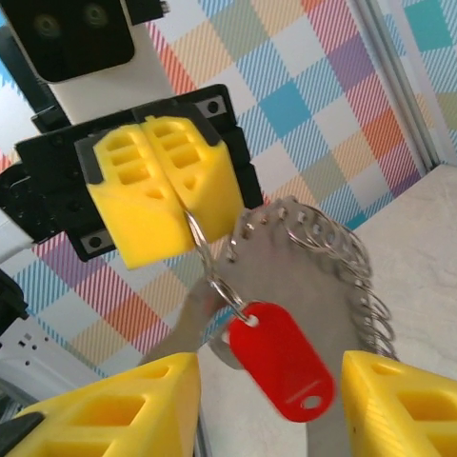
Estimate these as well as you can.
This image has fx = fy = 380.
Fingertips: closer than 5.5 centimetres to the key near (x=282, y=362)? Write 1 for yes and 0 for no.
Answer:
1
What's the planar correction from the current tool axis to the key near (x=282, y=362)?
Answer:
right by 0.5 centimetres; down by 2.1 centimetres
